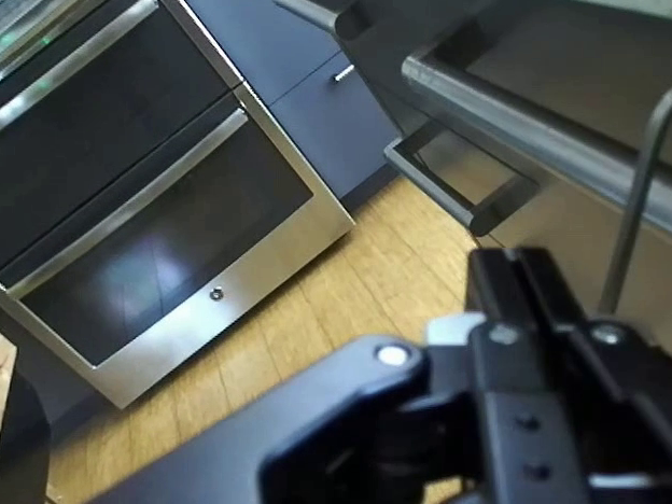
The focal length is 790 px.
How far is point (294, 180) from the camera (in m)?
1.827
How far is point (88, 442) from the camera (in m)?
1.881
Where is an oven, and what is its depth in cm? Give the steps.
Location: (113, 191)
Edges: (4, 68), (217, 334)
Size in pixels = sqrt((217 - 4)^2 + (334 - 68)^2) = 341 px
Actual size: about 74.0 cm
Depth = focal length * actual size / size in pixels = 790 * 74.0 / 341 = 171.4 cm
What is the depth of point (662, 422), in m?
0.098
